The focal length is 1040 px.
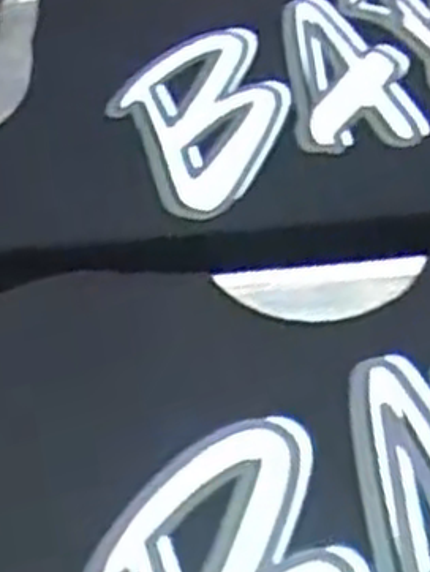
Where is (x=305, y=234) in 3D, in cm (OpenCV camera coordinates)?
(6.9, -3.9, 79.5)

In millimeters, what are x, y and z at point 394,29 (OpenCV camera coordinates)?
(168, -242, 976)

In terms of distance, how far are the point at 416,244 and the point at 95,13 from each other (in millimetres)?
468

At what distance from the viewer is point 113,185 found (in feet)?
2.804

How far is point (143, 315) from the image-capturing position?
0.761 m

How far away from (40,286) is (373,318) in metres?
0.249

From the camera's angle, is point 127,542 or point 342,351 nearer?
point 127,542

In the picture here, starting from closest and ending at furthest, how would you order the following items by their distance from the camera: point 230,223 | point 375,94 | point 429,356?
point 429,356, point 230,223, point 375,94

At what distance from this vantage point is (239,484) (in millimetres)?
644

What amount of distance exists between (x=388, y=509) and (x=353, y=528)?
23 mm

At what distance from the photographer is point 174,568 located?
61.2 centimetres

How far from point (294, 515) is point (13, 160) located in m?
0.428

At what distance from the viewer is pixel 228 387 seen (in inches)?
27.63

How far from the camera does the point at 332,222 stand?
0.800 meters

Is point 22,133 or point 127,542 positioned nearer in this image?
point 127,542

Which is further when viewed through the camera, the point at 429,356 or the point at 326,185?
the point at 326,185

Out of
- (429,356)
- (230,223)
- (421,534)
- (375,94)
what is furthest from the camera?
(375,94)

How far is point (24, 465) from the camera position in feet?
2.209

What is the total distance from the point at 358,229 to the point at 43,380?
25.9cm

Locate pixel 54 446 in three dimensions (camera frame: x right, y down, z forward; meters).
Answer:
(-0.105, 0.104, 0.682)

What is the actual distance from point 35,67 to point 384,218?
0.374 meters

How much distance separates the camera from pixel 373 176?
32.44 inches

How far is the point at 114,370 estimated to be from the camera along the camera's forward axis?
28.75 inches
